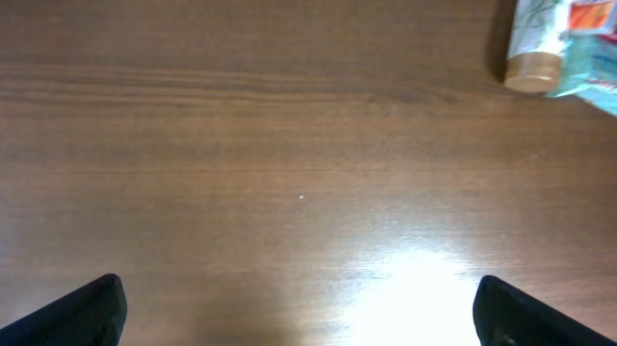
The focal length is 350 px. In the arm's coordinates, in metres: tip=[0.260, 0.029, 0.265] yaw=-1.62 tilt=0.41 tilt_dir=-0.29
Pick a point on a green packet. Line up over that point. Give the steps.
Green packet: pixel (601, 67)
Where the gripper would land: (269, 192)
Gap right in the picture ≈ 0.345 m
Gap up in the picture ≈ 0.136 m
Picture right, in the arm's axes = (cos(yaw), sin(yaw)) = (cos(-1.62), sin(-1.62)) = (-0.049, -0.999)
Picture up, in the arm's axes = (-sin(yaw), cos(yaw)) = (0.999, -0.049)
Move = gap right × picture right + gap up × picture up = 0.345 × (-0.049, -0.999) + 0.136 × (0.999, -0.049) = (0.119, -0.351) m
Target = tip + move = (0.260, 0.029) + (0.119, -0.351) = (0.379, -0.322) m
Length of the move = √(0.119² + (-0.351)²) = 0.371 m
Lined up before the move (within 0.02 m)? 0.371 ≥ 0.02, so no
